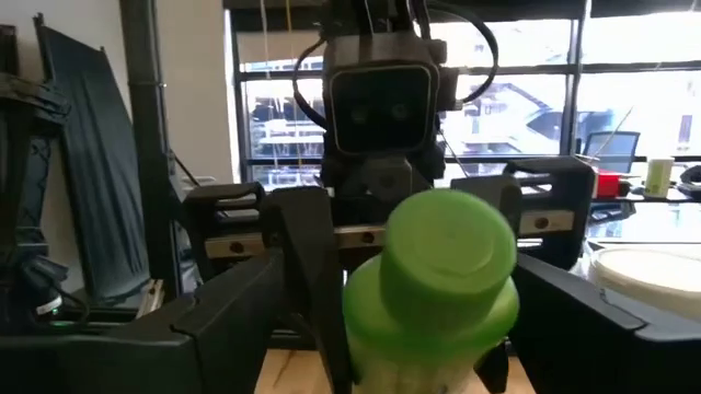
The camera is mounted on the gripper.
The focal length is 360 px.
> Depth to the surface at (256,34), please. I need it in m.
Close to 3.161 meters.
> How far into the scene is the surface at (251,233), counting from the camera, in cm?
Its depth is about 16.6 centimeters.
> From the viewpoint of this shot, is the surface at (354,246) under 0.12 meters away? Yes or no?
no
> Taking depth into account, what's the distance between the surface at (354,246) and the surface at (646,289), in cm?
They're about 23.7 centimeters apart.
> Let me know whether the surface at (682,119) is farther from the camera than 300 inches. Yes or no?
no
